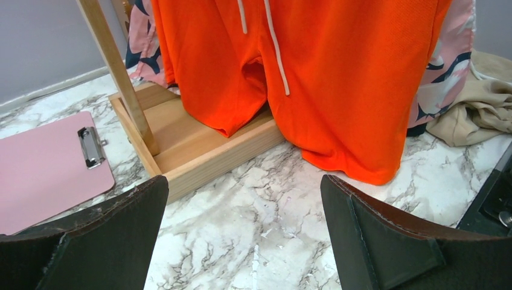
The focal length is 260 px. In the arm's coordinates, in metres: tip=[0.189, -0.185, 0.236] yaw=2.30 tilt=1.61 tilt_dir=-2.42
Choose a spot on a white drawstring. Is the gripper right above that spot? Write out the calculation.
White drawstring: pixel (278, 57)
Spot straight below the gripper: (249, 289)
Offset right in the image ≈ 0.042 m
Offset up in the image ≈ 0.278 m
Image right, in the arm's axes = (cos(yaw), sin(yaw)) = (cos(2.30), sin(2.30)) = (-0.666, 0.746)
Image up, in the arm's axes = (-sin(yaw), cos(yaw)) = (-0.746, -0.666)
Move = offset right · image right + offset up · image up = 0.042 · (-0.666, 0.746) + 0.278 · (-0.746, -0.666) = (-0.235, -0.154) m
Target = tip + move = (0.189, -0.185) + (-0.235, -0.154) = (-0.046, -0.339) m
Distance to move = √((-0.235)² + (-0.154)²) = 0.281 m
Lined up (within 0.02 m)? 0.281 ≥ 0.02, so no
